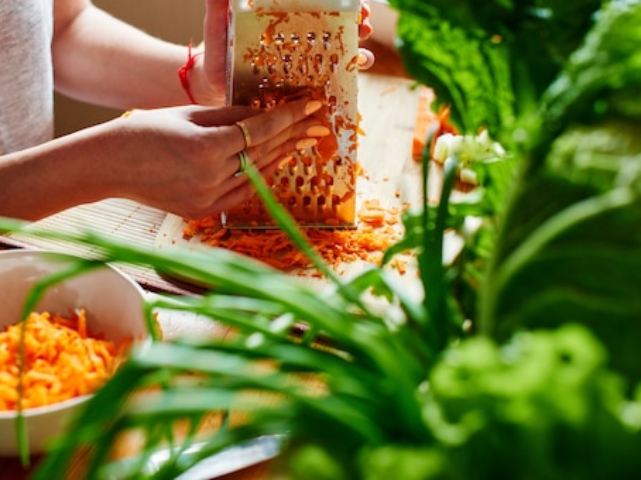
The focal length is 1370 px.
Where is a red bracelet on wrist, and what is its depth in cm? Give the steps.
Position in the image: (187, 69)
Endpoints: (189, 100), (191, 44)
Size in the image = √((191 − 189)² + (100 − 44)²) = 56 px
Actual size ≈ 5.0 cm
Distance = focal length × actual size / size in the image = 1370 × 5.0 / 56 = 122.3 cm
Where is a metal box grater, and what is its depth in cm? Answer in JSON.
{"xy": [300, 60], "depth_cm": 99.6}
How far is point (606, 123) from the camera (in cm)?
65.6
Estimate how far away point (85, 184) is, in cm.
101.6
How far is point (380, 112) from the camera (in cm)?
122.5
